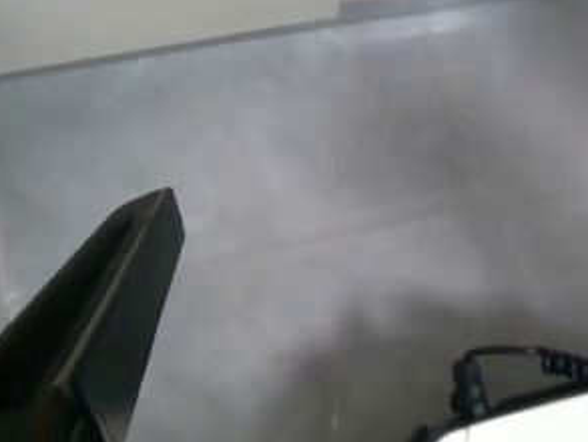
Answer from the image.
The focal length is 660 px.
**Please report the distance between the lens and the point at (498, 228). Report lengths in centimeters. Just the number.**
78.7

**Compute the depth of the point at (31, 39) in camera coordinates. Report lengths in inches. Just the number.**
26.5

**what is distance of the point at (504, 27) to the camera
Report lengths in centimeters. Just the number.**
85.0

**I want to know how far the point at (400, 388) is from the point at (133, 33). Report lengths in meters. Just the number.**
0.484

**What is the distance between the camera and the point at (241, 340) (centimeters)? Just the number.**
76.5

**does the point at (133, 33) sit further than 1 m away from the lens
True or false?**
false

